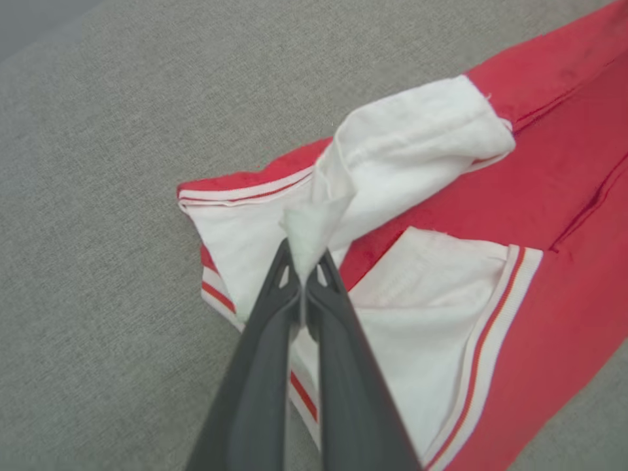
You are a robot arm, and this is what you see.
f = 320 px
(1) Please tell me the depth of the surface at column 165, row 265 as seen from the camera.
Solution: 172 mm
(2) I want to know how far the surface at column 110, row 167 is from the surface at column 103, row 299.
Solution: 81 mm
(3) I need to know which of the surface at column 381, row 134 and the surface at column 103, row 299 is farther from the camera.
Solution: the surface at column 103, row 299
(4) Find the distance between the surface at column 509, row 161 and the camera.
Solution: 197 mm
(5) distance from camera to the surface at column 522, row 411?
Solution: 163 mm
